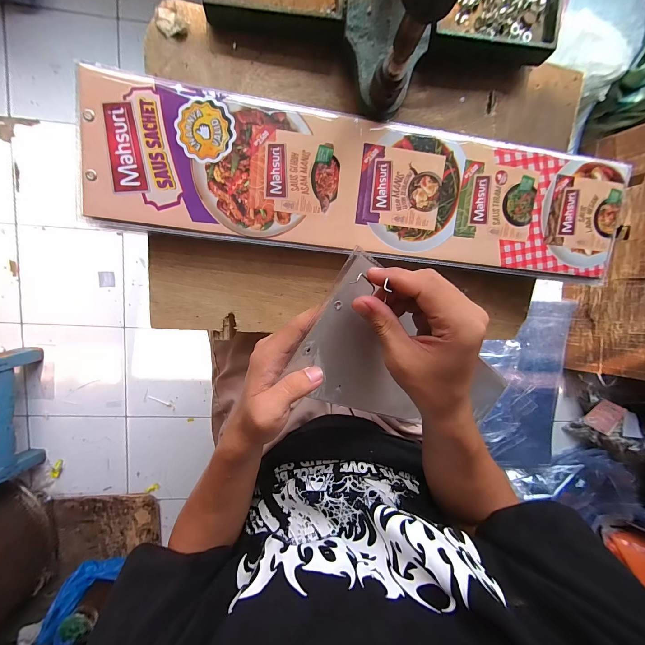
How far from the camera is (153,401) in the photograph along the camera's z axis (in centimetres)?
102.9

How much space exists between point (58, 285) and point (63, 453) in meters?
0.618

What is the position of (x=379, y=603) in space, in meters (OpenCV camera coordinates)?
(0.040, 0.196, 0.198)

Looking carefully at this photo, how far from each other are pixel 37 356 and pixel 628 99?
2101 millimetres

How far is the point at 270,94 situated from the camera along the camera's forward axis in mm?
306

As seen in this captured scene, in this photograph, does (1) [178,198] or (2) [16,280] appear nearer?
(1) [178,198]

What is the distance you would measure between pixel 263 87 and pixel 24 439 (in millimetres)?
1392

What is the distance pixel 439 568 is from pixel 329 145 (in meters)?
0.381

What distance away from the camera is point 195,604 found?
0.234 m

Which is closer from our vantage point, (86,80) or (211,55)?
(86,80)

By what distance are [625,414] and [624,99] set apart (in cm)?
109.3

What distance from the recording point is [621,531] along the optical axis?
1.342m

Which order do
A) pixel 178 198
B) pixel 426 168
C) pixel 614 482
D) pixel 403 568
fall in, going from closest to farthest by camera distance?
pixel 403 568 < pixel 178 198 < pixel 426 168 < pixel 614 482

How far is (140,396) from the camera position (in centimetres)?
102.4

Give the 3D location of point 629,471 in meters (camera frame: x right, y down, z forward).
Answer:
(1.261, 0.614, 1.190)

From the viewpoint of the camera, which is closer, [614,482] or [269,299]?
[269,299]

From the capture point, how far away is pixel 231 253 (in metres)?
0.320

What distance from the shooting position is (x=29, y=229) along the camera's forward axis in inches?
37.65

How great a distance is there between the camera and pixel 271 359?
0.766ft

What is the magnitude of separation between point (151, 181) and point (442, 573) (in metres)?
0.415

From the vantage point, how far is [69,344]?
99.3cm

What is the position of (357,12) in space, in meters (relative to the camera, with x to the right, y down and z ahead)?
(0.033, -0.294, 0.275)

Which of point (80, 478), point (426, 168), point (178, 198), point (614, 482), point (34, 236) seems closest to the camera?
point (178, 198)
